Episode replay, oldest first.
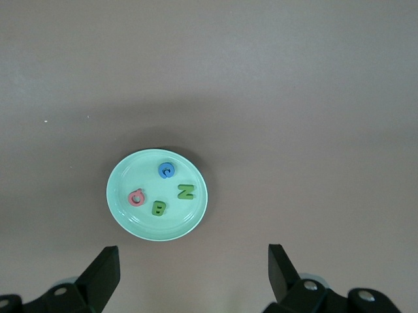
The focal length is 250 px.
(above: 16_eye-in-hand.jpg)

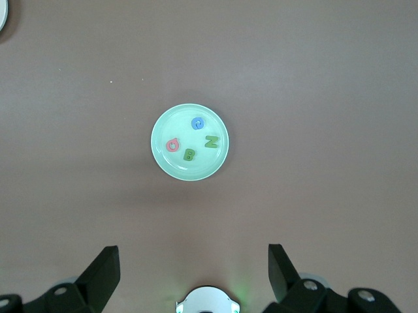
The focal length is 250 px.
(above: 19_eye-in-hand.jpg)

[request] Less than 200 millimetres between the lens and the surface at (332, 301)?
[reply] yes
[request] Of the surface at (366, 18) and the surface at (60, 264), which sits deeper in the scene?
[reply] the surface at (60, 264)
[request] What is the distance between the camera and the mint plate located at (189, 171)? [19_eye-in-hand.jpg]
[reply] 672 millimetres
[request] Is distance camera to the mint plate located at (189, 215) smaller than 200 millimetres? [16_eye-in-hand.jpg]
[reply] no
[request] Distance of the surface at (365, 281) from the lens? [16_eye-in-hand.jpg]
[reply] 594 millimetres
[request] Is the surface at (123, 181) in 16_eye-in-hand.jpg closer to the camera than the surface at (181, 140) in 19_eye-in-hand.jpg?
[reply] yes
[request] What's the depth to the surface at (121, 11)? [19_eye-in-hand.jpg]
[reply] 615 millimetres
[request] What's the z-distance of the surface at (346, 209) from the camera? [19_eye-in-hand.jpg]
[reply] 692 millimetres
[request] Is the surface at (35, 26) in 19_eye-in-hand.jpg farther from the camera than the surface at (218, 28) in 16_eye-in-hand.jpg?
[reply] yes
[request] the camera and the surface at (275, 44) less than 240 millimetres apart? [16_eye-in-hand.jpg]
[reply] no
